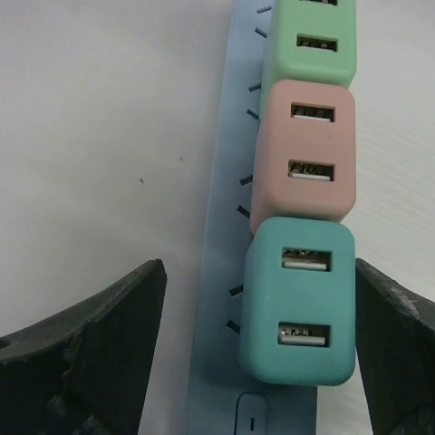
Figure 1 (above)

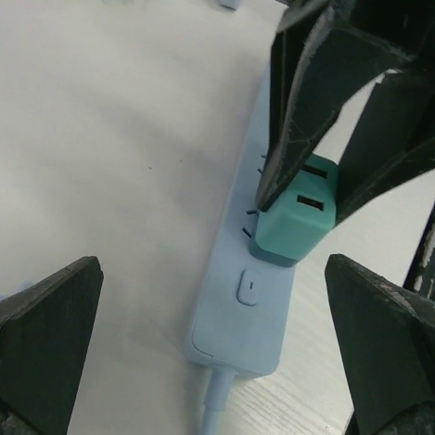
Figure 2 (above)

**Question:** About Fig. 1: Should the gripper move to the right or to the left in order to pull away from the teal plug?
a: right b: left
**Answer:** b

